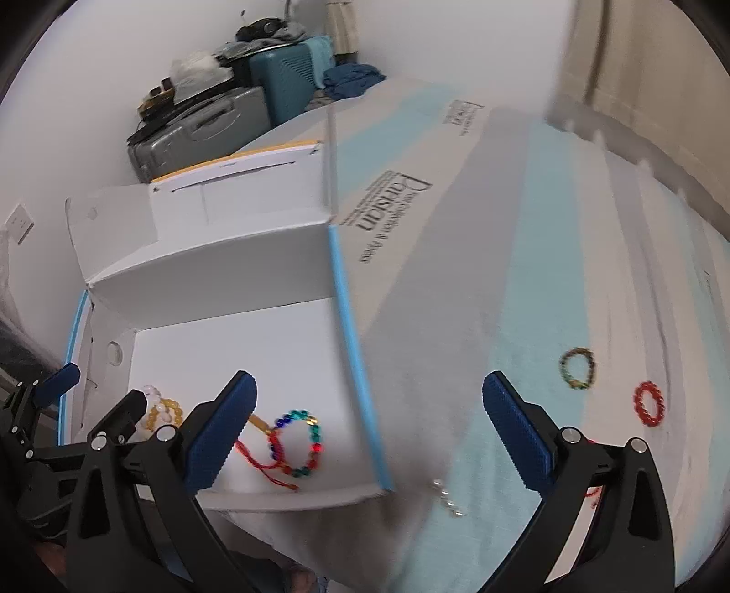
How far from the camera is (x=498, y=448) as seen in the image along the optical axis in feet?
0.81

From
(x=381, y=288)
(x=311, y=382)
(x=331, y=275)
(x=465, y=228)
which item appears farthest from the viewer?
(x=465, y=228)

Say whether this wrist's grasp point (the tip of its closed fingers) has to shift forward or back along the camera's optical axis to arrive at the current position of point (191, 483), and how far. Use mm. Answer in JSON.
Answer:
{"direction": "back", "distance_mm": 77}

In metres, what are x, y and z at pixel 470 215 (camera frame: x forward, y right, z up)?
(0.465, 0.172, 0.145)

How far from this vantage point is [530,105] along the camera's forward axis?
774 millimetres

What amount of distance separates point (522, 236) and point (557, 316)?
165mm

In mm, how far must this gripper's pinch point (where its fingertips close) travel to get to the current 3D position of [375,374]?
175

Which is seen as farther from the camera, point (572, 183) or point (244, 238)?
point (572, 183)

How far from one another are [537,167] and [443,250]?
1.531 ft

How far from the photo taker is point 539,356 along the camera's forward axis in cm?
30.7

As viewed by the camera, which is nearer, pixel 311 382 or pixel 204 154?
pixel 311 382

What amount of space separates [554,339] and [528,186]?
0.40 m

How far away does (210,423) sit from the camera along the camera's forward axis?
2.79 inches

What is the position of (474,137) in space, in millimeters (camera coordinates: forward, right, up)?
(679, 291, 462)

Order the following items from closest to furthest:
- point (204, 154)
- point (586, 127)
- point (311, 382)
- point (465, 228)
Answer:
point (311, 382) → point (465, 228) → point (204, 154) → point (586, 127)

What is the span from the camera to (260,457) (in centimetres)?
24.2

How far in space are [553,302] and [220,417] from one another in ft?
1.39

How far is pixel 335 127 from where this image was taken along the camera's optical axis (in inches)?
27.39

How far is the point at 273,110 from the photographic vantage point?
0.78 meters

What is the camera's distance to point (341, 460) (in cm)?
24.6

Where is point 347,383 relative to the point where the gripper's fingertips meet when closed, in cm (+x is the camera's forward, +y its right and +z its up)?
(16.4, -2.9, -5.6)

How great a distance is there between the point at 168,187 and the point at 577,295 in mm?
733

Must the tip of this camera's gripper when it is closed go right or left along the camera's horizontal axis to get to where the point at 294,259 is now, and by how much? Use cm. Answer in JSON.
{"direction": "left", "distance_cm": 8.4}

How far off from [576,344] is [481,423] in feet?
0.61

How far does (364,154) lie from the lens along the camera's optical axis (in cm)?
59.5

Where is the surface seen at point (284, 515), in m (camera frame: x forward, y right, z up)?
(0.213, -0.090, -0.221)

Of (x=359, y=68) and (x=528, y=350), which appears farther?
(x=359, y=68)
